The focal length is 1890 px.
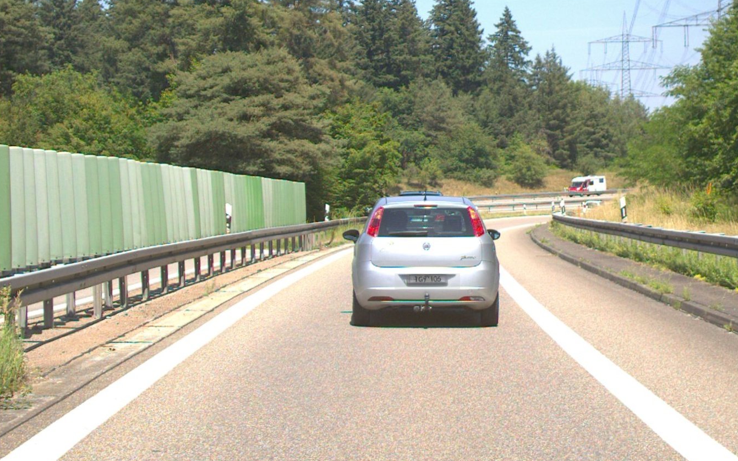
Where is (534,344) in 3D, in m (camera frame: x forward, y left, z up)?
(18.84, -1.65, -1.14)

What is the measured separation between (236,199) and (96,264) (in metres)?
15.2

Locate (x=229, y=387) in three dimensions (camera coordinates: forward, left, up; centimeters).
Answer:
(1451, 107, -119)

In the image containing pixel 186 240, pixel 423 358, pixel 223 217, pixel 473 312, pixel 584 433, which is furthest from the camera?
pixel 223 217

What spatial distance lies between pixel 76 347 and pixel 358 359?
2.88 meters

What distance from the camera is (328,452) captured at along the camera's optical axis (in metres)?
10.9

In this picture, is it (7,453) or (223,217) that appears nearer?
(7,453)

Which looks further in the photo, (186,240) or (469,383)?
(186,240)

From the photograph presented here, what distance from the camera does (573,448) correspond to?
36.9 ft

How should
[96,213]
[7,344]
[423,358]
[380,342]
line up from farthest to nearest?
[96,213] > [380,342] > [423,358] > [7,344]

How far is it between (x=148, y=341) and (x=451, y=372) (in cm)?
412

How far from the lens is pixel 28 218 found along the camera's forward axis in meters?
18.3

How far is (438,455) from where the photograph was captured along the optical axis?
1085 centimetres

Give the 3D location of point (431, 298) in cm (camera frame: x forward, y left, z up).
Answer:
(1988, -66, -72)

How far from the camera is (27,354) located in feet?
46.6

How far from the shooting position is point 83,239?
21.4m

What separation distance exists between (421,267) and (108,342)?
3443 mm

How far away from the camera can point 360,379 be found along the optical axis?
50.1 feet

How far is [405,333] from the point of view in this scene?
20115 mm

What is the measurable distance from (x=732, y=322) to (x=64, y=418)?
11.1m

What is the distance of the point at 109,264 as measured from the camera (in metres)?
21.0

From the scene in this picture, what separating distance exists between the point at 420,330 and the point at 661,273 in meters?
13.1

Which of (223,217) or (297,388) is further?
(223,217)
